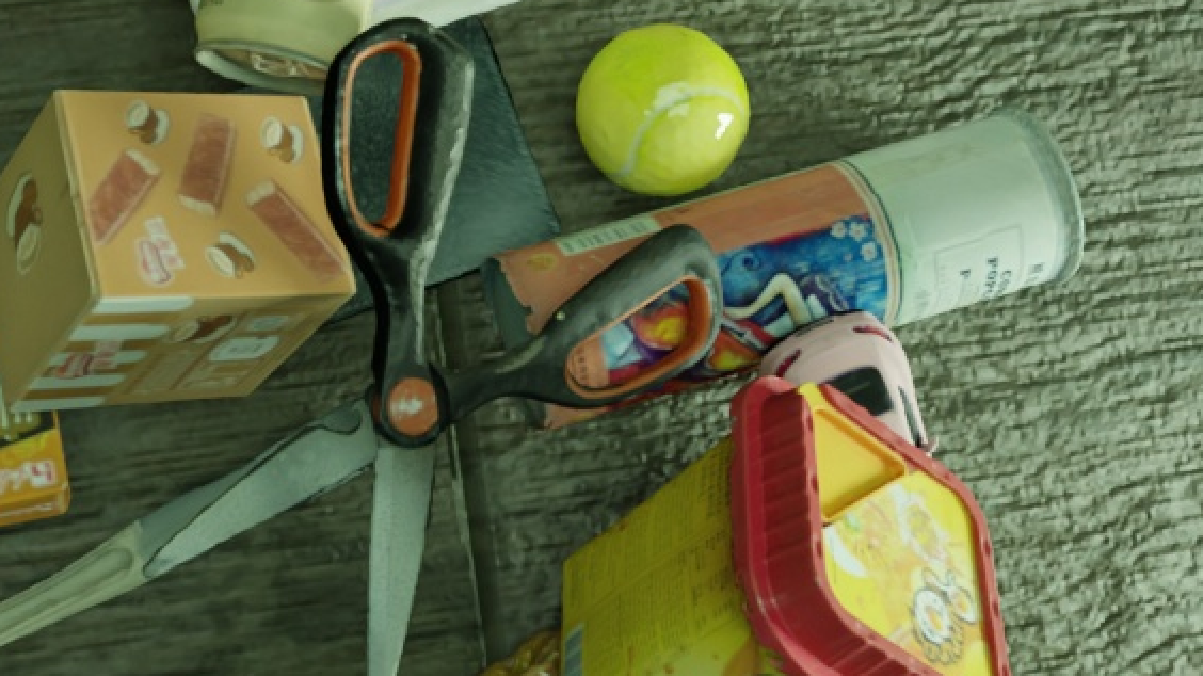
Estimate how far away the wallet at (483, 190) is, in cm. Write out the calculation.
Edges: (337, 312), (558, 232)
True size across the view ≈ 9.0 cm
Size in the image = √((558 - 337)² + (312 - 232)²) = 235 px
Focal length ≈ 1960 px
Depth = focal length · true size / size in the image = 1960 · 9.0 / 235 = 75.1 cm
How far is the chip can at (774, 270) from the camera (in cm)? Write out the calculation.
Edges: (499, 331), (1071, 171)
True size across the view ≈ 22.2 cm
Size in the image = √((1071 - 499)² + (331 - 171)²) = 594 px
Depth = focal length · true size / size in the image = 1960 · 22.2 / 594 = 73.3 cm
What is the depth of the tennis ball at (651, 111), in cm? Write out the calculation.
Edges: (574, 114), (750, 114)
True size across the view ≈ 6.6 cm
Size in the image = 750 - 574 = 176 px
Depth = focal length · true size / size in the image = 1960 · 6.6 / 176 = 73.5 cm
